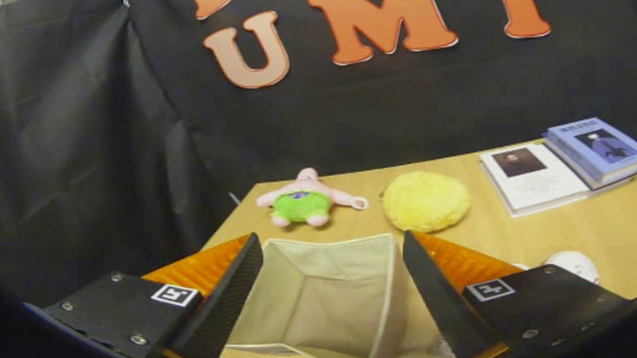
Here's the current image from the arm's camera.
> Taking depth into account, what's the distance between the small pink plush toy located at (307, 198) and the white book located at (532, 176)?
around 49.2 centimeters
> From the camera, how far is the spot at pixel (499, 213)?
around 46.2 centimeters
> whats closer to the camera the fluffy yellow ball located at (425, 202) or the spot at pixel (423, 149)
the fluffy yellow ball located at (425, 202)
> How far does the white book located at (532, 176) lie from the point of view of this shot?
around 46.7 centimeters
